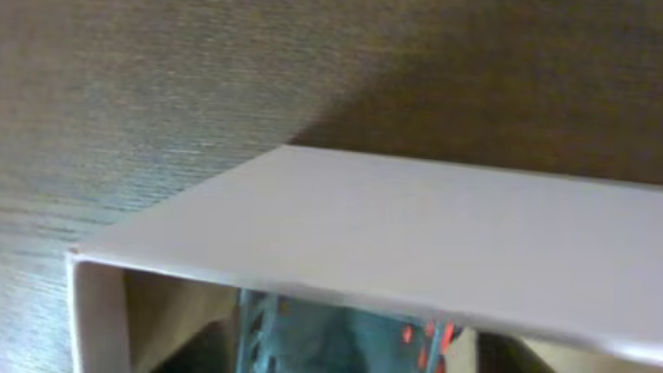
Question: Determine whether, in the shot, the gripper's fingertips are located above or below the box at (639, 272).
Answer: below

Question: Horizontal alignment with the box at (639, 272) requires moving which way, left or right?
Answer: right

